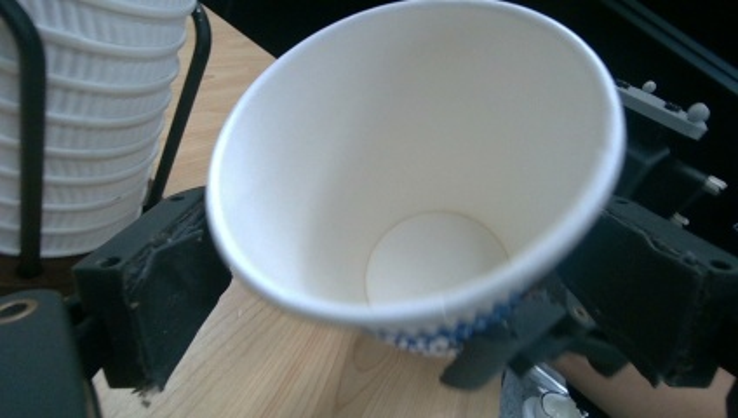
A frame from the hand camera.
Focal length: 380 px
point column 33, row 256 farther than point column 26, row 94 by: 42 millimeters
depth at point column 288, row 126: 94 millimeters
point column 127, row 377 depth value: 66 millimeters
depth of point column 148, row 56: 138 millimeters
